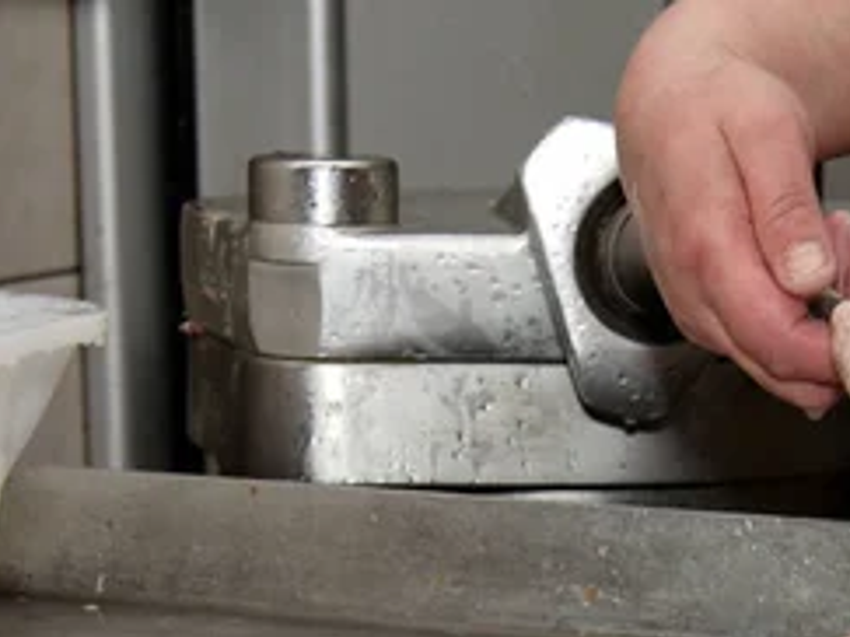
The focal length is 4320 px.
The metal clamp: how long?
approx. 0.11 meters
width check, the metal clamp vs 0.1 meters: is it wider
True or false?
false
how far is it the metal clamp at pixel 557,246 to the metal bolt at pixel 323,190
approx. 0.09 meters
